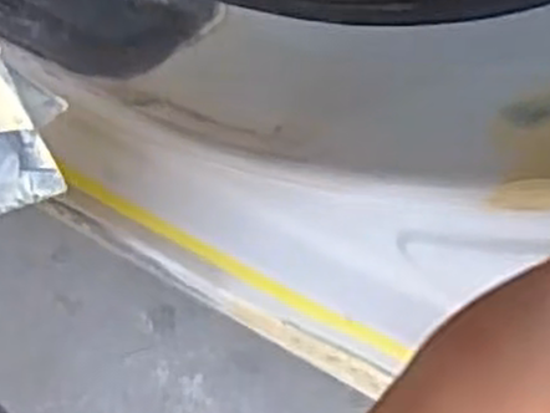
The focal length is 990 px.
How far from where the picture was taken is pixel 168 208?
0.53 m

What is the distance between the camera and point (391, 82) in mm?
453

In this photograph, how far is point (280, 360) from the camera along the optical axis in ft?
2.52

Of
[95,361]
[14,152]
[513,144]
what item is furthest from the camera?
[95,361]

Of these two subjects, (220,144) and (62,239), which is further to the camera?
(62,239)

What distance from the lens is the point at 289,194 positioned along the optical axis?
476 millimetres

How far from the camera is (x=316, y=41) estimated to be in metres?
0.48

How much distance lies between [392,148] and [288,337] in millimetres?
121

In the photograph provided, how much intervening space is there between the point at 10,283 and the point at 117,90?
1.075 feet

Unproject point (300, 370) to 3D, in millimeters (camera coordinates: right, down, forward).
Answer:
(19, 126, 763)

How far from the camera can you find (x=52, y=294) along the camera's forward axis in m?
0.77

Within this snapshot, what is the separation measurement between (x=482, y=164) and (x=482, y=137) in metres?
0.01

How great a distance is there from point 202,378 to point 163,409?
0.04 meters

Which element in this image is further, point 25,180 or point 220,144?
point 220,144

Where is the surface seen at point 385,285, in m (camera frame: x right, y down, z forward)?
(0.053, 0.038, 0.482)

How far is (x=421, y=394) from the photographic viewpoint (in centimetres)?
26.7

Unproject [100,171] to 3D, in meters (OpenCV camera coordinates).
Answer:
(-0.094, -0.019, 0.525)

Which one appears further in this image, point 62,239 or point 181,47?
point 62,239

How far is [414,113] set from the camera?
0.44m

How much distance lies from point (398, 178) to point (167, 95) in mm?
135

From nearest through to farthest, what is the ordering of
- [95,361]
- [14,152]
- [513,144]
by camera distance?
[14,152] → [513,144] → [95,361]

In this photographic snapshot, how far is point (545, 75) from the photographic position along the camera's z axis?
40.3cm

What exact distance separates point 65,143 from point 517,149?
24.5 centimetres
